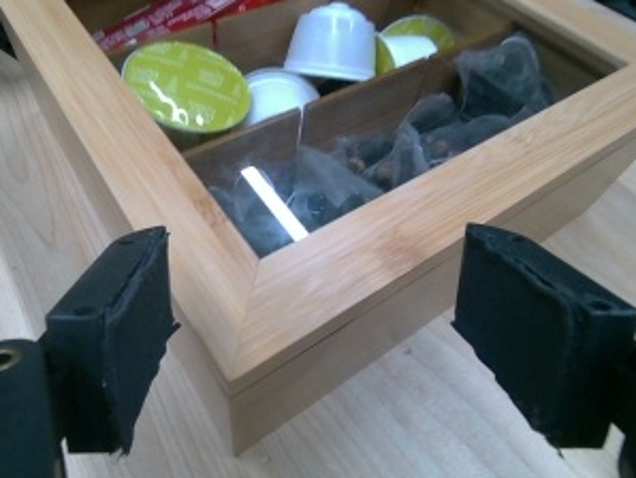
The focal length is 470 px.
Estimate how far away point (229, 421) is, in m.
0.131
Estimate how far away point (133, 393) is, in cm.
7.2
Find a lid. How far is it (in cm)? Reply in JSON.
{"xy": [188, 86], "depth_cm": 19.0}
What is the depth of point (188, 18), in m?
0.237
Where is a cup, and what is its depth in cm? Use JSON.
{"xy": [334, 39], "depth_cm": 21.7}
